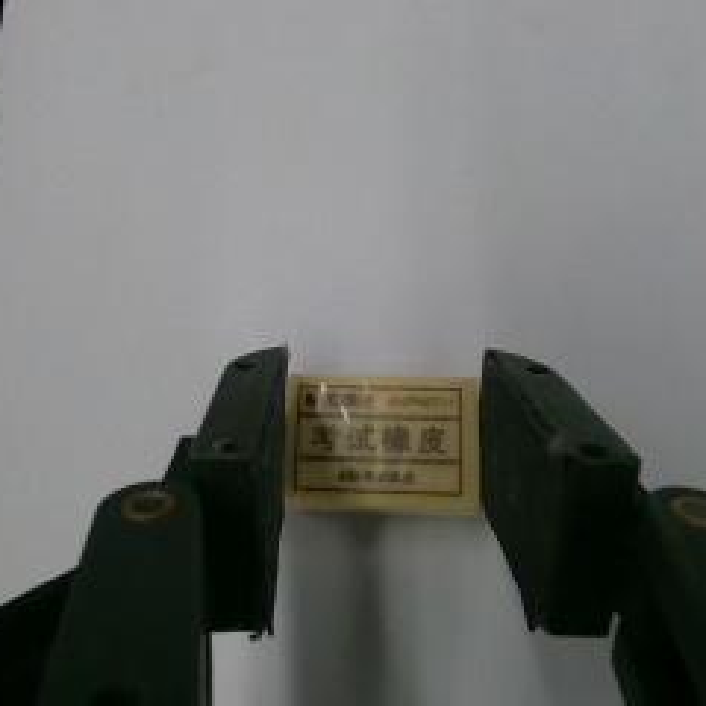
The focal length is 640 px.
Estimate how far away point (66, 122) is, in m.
0.15
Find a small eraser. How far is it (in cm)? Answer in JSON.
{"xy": [383, 442], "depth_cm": 8.7}
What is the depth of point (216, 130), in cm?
14.2
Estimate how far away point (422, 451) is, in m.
0.09
